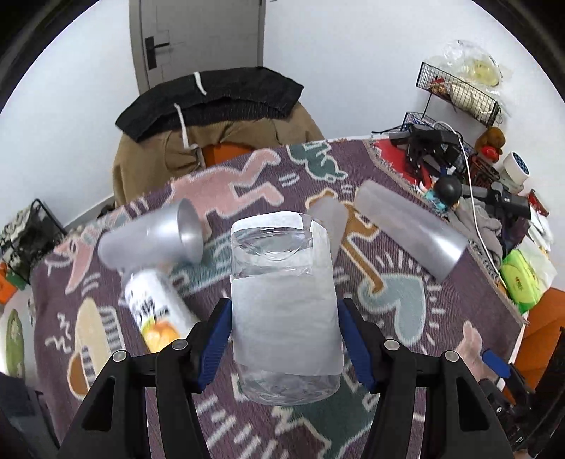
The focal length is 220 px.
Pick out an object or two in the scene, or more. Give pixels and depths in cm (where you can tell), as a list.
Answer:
- chair (226,154): 53.6 cm
- clear cup (284,311)
- printed bottle (159,311): 17.6 cm

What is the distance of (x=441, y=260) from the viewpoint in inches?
9.37

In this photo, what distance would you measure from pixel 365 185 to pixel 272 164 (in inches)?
6.69

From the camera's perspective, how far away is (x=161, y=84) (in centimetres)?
37.3

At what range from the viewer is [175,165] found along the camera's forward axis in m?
0.483

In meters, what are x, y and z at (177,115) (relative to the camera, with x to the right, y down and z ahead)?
(-0.259, -0.313, 0.408)

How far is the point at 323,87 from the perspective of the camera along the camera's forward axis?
35.62 inches

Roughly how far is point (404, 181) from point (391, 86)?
0.552 metres

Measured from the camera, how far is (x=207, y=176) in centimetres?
32.9

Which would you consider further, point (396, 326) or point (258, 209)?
point (258, 209)

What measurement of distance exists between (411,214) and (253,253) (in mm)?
258

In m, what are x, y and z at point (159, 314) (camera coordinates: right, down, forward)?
(-0.118, 0.065, 0.174)

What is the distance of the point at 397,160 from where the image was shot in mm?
472

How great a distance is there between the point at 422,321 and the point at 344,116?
1.002m

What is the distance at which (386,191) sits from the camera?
0.300 meters

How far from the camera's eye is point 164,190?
302 millimetres

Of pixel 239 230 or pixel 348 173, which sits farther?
pixel 348 173

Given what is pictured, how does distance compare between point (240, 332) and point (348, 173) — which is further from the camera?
point (348, 173)
